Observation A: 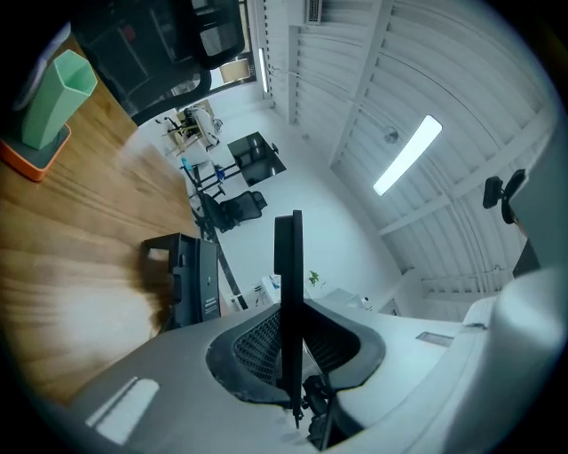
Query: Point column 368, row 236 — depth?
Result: Its depth is about 2.06 m.
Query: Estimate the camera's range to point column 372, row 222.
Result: It's about 2.15 m away.
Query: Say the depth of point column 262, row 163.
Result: Its depth is about 2.05 m.
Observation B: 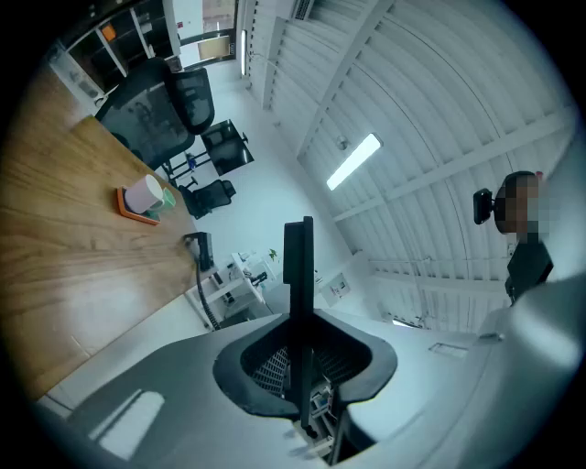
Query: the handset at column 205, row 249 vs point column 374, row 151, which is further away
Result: Point column 374, row 151 is more distant.
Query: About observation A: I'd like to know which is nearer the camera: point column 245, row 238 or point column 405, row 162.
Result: That would be point column 405, row 162.
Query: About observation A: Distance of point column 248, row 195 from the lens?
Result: Approximately 2.02 m.
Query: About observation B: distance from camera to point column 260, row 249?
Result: It's 2.38 m away.
